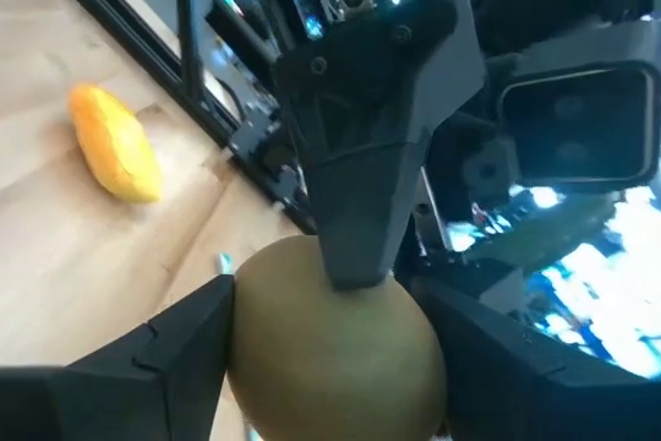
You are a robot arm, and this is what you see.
| the small orange-yellow fruit at column 108, row 128 breadth (inches) | 2.1 |
| the small orange-yellow fruit at column 108, row 128 longest dimension (inches) | 4.4 |
| camera depth of the small orange-yellow fruit at column 108, row 128 (inches) | 13.2 |
